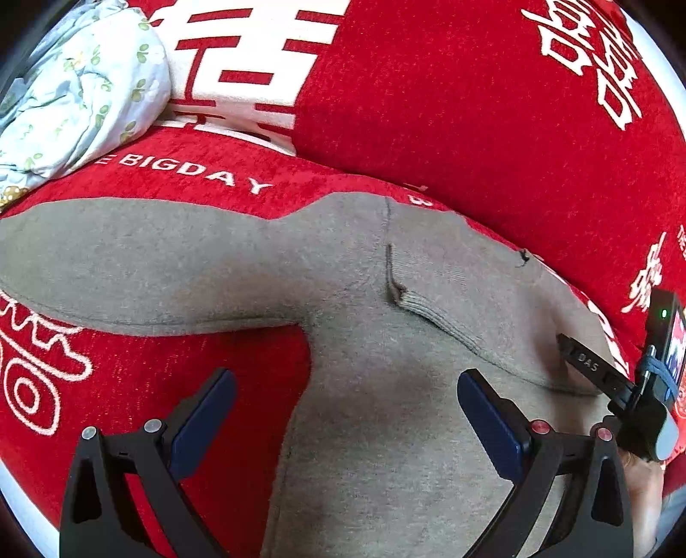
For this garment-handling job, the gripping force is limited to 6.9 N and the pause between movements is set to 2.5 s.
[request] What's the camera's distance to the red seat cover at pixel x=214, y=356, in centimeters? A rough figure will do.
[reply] 14 cm.
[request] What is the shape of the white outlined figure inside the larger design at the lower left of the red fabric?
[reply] Concentric rounded rings
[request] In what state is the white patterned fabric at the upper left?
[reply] The white patterned fabric is crumpled into a bundle.
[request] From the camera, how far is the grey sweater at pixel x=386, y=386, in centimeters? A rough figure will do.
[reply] 14 cm.
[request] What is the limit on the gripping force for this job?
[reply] The gripping force is limited to 6.9 N.
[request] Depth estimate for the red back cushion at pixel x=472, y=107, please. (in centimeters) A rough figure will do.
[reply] 23 cm.
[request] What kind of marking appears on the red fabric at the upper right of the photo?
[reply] White character-like symbols
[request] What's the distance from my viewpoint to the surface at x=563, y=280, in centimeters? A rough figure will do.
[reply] 36 cm.
